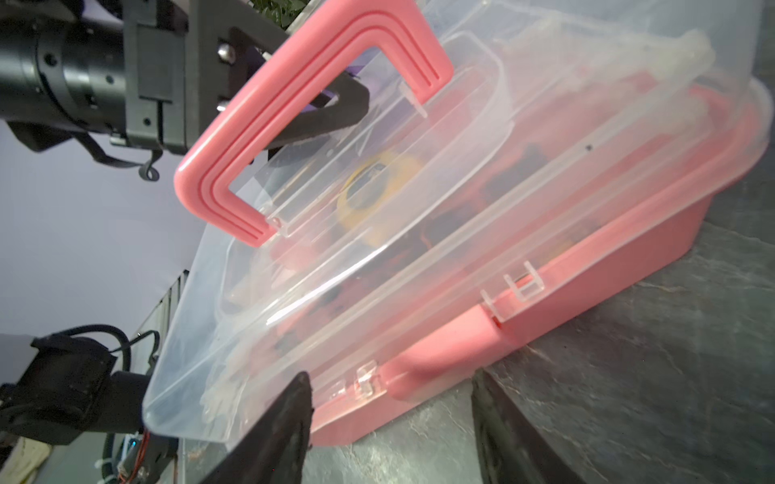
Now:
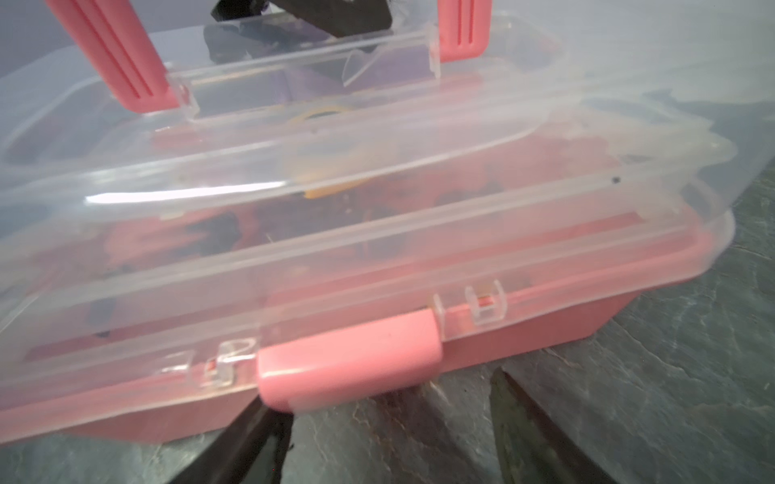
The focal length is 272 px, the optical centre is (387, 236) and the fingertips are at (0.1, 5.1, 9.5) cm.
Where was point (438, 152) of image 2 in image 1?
[447, 189]
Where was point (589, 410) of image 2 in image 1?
[705, 329]
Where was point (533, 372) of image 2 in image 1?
[630, 310]
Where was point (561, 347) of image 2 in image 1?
[655, 276]
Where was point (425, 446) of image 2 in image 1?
[542, 403]
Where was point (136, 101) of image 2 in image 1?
[256, 241]
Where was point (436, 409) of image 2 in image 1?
[543, 370]
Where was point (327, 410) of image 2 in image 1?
[452, 394]
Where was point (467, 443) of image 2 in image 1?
[580, 391]
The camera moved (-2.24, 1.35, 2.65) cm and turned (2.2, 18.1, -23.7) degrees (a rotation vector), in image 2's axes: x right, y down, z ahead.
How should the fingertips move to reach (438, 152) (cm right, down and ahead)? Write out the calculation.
Same point in image 1: (447, 189)
Lens distortion: small
Corrected for the turn = (447, 189) rotated by (-2.2, -18.1, 23.7) degrees = (374, 210)
Shift in x = 374 - 438 = -64 px
Pixels from centre = 374 - 387 = -13 px
Depth = (focal length * move right - pixels from centre * move ahead) / shift = (272 * (-2.24) - (-13) * 2.65) / (-64) = (-609.28 - (-34.45)) / (-64) = -574.83 / (-64) = 9.0 cm
Right of the camera: about 1.7 cm
Down from the camera: about -2.6 cm
Offset = (right, down, depth) - fingertips = (1.7, -2.6, 9.0) - (0.1, 5.1, 9.5) = (1.6, -7.7, -0.5) cm
Between the fingers? no
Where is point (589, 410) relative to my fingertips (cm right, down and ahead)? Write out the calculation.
Same point in image 1: (705, 329)
Lens distortion: small
Corrected for the turn = (705, 329) rotated by (-2.2, -18.1, 23.7) degrees = (510, 399)
Shift in x = 510 - 589 = -79 px
Pixels from centre = 510 - 387 = 123 px
Depth = (focal length * move right - pixels from centre * move ahead) / shift = (272 * (-2.24) - 123 * 2.65) / (-79) = (-609.28 - 325.95) / (-79) = -935.23 / (-79) = 11.8 cm
Right of the camera: about 8.8 cm
Down from the camera: about 7.1 cm
Offset = (right, down, depth) - fingertips = (8.8, 7.1, 11.8) - (0.1, 5.1, 9.5) = (8.7, 2.0, 2.3) cm
Between the fingers? no
